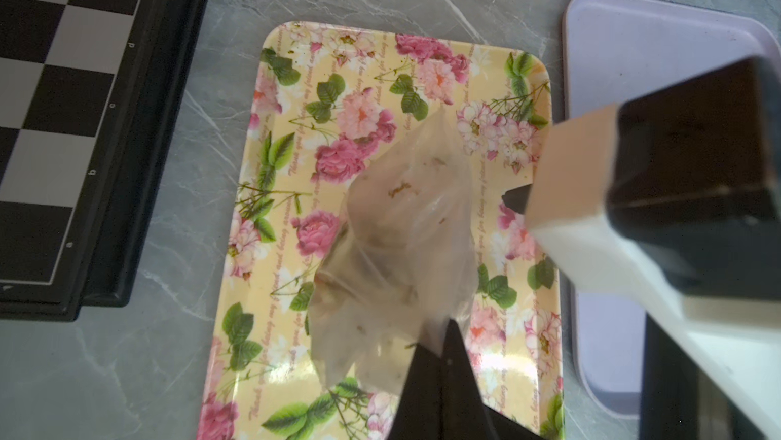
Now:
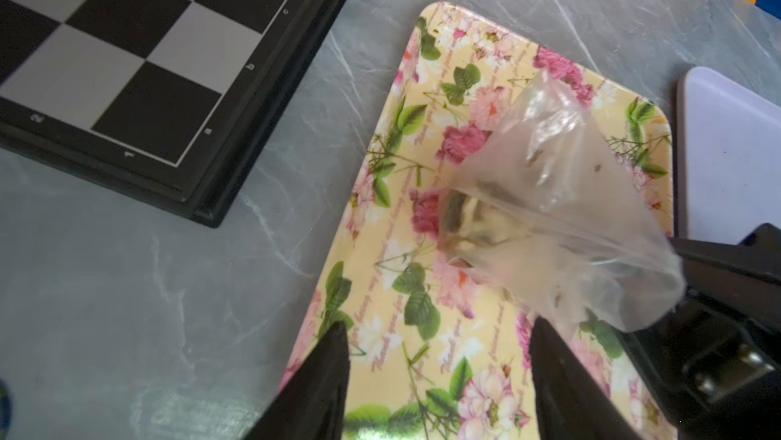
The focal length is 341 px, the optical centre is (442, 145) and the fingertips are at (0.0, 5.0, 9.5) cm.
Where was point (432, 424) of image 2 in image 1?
[344, 405]
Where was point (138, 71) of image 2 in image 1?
out of view
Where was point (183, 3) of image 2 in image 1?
[13, 134]
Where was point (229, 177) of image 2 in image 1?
[122, 262]
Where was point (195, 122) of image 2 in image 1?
[58, 239]
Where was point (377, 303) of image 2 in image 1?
[279, 325]
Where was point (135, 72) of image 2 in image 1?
out of view
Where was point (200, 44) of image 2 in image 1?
[39, 167]
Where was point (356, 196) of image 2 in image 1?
[234, 246]
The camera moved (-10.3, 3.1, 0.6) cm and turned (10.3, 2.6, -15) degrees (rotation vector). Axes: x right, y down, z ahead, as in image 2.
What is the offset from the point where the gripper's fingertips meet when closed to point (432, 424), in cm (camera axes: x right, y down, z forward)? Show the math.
Same point in image 1: (344, 405)
Lens distortion: small
With the camera's turn undone = (344, 405) rotated by (-10.3, -2.6, 15) degrees = (223, 479)
Parallax in x = 223 − 432 = -209 px
Pixels from centre = 223 − 442 = -219 px
Depth = (focal length × move right − pixels from centre × move ahead) / parallax = (341 × (-10.3) − (-219) × 0.6) / (-209) = (-3512.3 − (-131.4)) / (-209) = -3380.9 / (-209) = 16.2 cm
Right of the camera ≈ -0.4 cm
Down from the camera ≈ 12.4 cm
Offset = (right, down, depth) − fingertips = (-0.4, 12.4, 16.2) − (0.0, 5.0, 9.5) = (-0.4, 7.4, 6.7) cm
Is that point where the fingertips would close? no
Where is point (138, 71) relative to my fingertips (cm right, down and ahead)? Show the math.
Same point in image 1: out of view, so can't triangulate
Estimated depth ≈ 15.2 cm
Right of the camera ≈ -13.6 cm
Down from the camera ≈ -3.1 cm
Offset = (right, down, depth) − fingertips = (-13.6, -3.1, 15.2) − (0.0, 5.0, 9.5) = (-13.6, -8.1, 5.7) cm
Is that point where the fingertips would close? no
